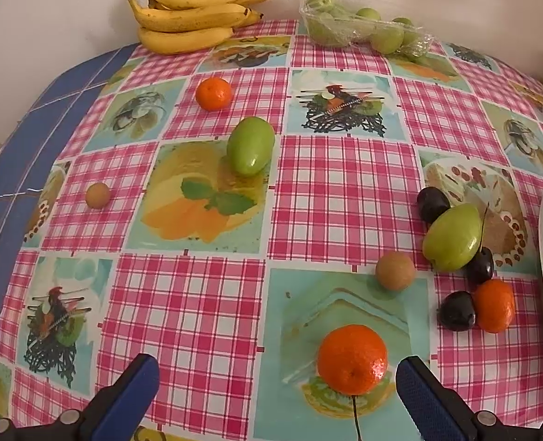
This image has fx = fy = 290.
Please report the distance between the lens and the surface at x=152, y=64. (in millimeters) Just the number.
384
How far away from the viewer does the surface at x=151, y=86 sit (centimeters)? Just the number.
33.6
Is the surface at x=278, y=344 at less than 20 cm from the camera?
yep
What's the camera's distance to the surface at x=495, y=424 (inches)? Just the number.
1.8
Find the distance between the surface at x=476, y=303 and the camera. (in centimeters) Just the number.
14.7
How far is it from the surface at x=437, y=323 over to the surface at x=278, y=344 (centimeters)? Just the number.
11.1
